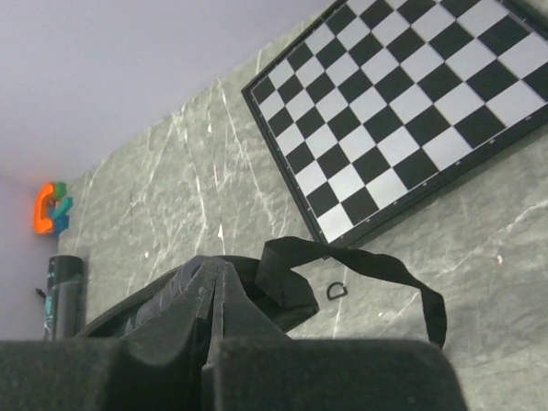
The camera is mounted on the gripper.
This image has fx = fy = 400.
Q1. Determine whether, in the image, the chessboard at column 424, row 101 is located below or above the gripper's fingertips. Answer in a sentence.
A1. In the image, the chessboard at column 424, row 101 is above the gripper's fingertips.

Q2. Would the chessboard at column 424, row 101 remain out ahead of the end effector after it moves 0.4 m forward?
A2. No

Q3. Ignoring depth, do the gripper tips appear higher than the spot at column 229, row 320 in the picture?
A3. Yes.

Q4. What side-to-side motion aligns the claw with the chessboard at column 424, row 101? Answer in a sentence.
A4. In the left-right direction, the chessboard at column 424, row 101 is displaced from the claw by 0.220 m to the right.

